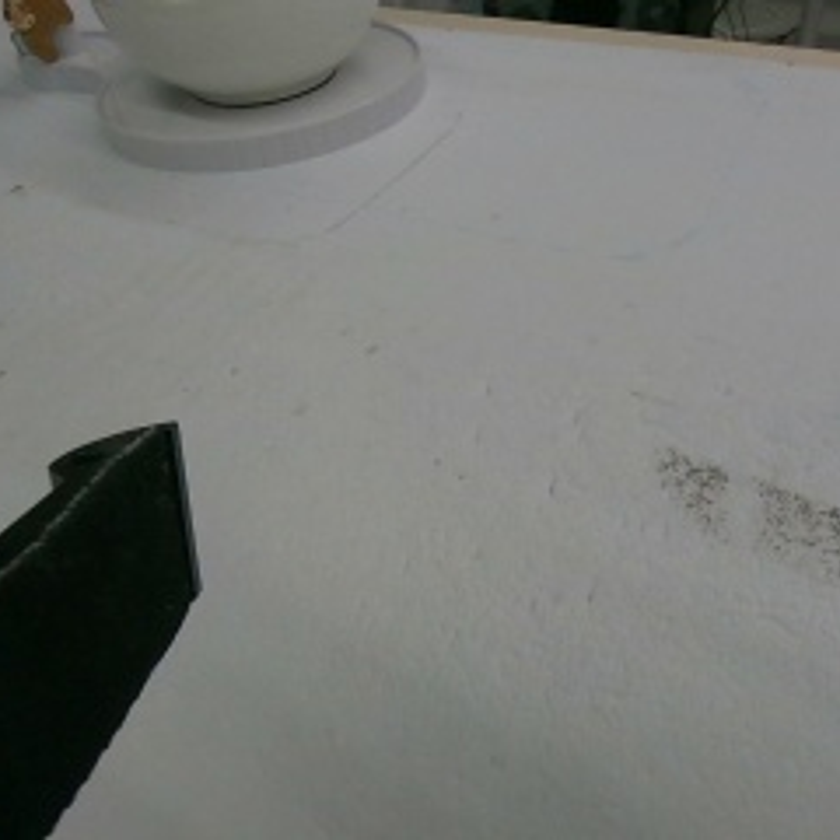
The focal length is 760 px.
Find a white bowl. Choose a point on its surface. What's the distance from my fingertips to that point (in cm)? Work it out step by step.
Where the fingertips would meet: pixel (531, 463), depth ≈ 11.2 cm
White bowl: pixel (243, 50), depth ≈ 32.5 cm
Forward = object depth - fingertip depth = 32.5 - 11.2 = 21.3 cm
Right of the fingertips ≈ -10.7 cm
Down from the fingertips ≈ -16.5 cm
Total distance = √(forward² + right² + down²) = √(21.3² + (-10.7)² + (-16.5)²) = 29.0 cm
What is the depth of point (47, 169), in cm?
36.1
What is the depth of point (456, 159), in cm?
33.6
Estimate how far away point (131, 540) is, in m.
0.08
